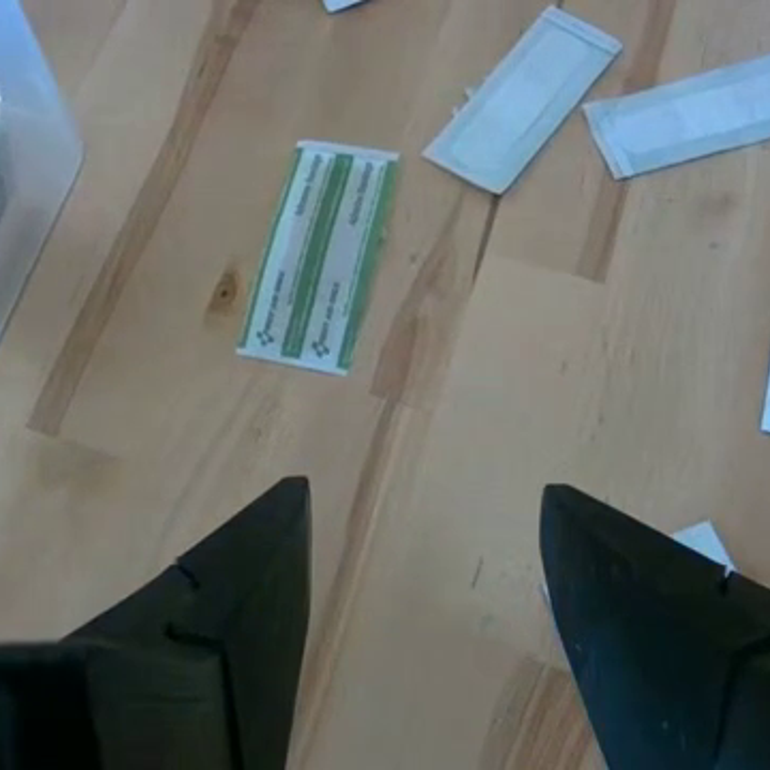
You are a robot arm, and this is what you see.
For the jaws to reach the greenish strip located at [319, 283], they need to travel 2.9 cm left, 0.7 cm up and 14.9 cm forward.
